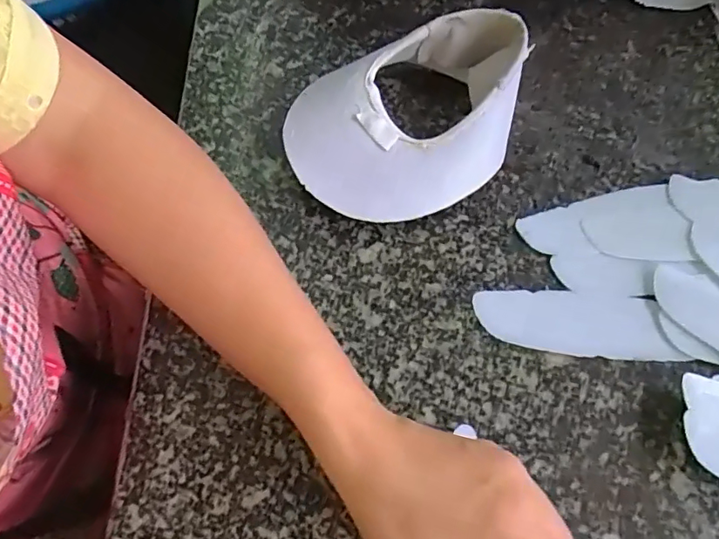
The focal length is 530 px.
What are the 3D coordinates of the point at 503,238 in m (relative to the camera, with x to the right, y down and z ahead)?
(0.088, -0.019, 0.324)

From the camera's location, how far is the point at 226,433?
0.286 metres

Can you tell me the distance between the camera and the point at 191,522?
0.891 ft

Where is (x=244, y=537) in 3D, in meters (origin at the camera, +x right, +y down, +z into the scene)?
(-0.056, 0.132, 0.269)

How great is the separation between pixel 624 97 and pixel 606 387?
201 millimetres

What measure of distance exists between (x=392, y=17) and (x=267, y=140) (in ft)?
0.461

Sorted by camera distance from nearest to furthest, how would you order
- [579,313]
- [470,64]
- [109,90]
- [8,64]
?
[8,64] → [109,90] → [579,313] → [470,64]

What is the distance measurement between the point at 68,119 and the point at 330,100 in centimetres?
14.7

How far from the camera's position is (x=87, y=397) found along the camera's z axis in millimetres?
359

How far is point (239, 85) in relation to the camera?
36.5 centimetres

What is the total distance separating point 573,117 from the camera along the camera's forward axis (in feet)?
1.161

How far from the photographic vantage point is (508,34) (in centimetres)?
32.1

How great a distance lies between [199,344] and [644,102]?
0.332 metres

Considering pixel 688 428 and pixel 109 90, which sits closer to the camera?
pixel 109 90

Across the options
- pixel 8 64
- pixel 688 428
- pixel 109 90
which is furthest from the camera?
pixel 688 428

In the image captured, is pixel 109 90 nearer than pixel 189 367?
Yes

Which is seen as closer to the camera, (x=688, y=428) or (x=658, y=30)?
(x=688, y=428)

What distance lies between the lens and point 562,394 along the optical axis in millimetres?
291

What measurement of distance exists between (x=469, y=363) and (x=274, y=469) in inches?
4.66

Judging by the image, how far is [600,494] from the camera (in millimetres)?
274

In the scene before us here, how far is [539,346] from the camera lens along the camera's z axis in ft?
0.983

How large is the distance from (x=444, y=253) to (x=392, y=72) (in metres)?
0.137

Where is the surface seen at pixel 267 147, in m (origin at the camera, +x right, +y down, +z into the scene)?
(-0.060, -0.080, 0.346)
